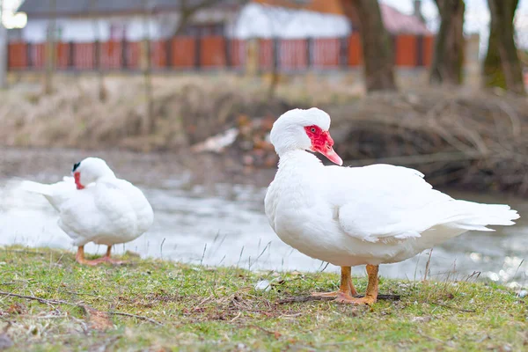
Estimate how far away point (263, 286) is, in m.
5.447
